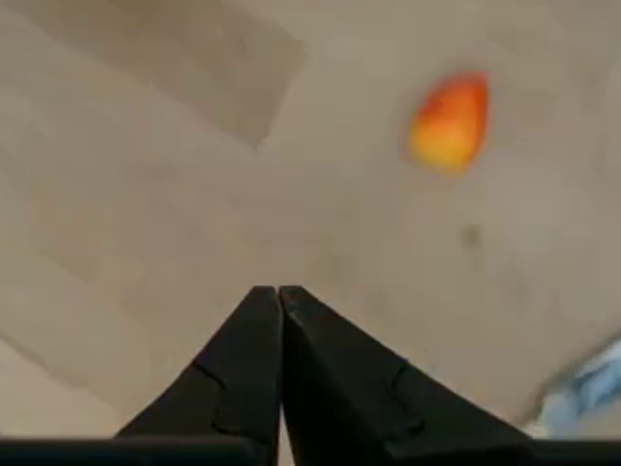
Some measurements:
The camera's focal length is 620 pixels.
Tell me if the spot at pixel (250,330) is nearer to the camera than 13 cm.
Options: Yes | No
Yes
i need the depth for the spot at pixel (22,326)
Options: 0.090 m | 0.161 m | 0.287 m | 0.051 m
0.287 m
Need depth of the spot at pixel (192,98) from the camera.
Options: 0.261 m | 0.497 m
0.261 m
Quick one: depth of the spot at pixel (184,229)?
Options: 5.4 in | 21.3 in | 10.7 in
10.7 in
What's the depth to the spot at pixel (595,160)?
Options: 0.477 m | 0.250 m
0.250 m
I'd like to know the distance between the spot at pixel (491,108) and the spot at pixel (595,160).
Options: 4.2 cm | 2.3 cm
4.2 cm
